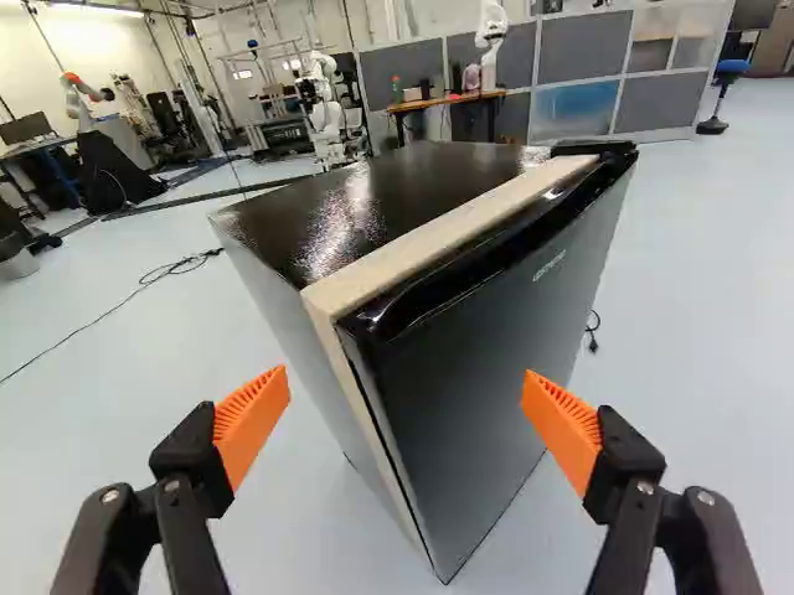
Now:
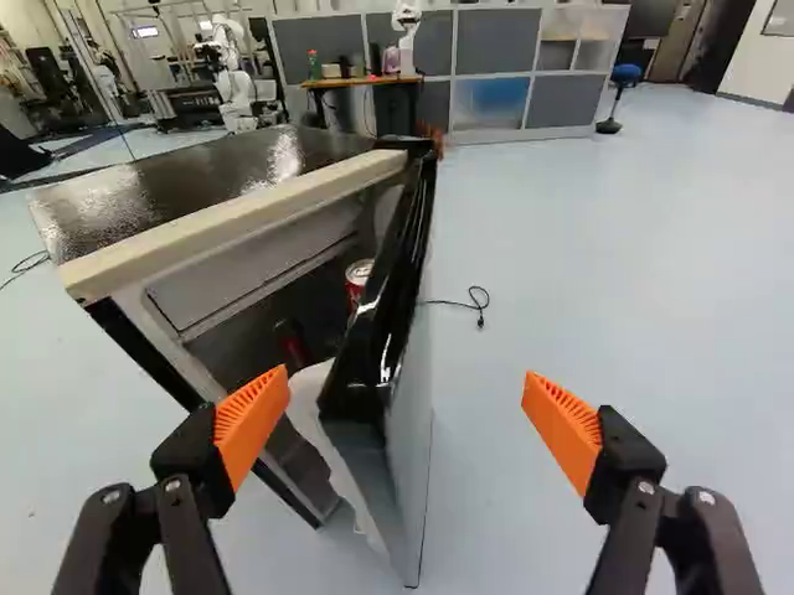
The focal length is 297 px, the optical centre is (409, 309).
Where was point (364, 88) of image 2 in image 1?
[441, 108]
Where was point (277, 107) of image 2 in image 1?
[361, 132]
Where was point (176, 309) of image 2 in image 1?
hidden
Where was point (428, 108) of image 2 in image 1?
[507, 121]
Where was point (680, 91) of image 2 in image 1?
[788, 84]
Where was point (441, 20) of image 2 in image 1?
[520, 33]
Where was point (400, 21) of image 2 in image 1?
[486, 38]
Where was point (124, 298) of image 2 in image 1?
hidden
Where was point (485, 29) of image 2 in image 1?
[570, 36]
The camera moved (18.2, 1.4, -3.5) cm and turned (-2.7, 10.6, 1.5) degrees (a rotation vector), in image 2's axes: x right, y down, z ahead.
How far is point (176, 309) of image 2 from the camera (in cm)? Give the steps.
In image 1: hidden, so can't triangulate
Estimated depth ≈ 37.2 cm
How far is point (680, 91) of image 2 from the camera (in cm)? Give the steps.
In image 1: (788, 84)
Lens distortion: too large to triangulate
Estimated depth ≈ 627.8 cm
